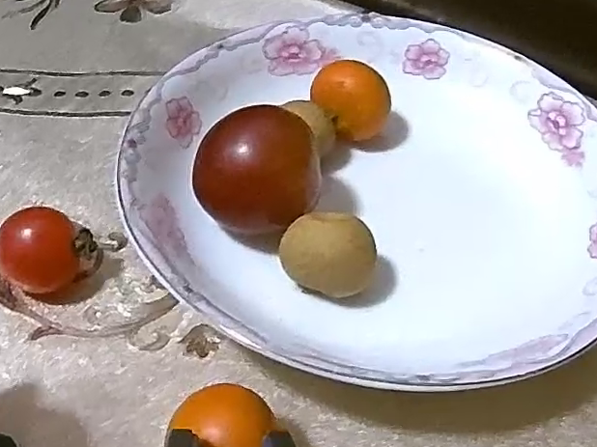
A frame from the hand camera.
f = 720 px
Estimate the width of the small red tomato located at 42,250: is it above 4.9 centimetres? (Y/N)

N

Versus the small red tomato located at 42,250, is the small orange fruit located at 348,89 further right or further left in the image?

right

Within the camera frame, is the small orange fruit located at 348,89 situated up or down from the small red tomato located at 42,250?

up

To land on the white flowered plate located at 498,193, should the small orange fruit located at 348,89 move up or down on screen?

down

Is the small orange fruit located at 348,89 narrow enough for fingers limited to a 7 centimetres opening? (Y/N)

Y

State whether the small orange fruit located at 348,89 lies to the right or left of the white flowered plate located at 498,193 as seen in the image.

left

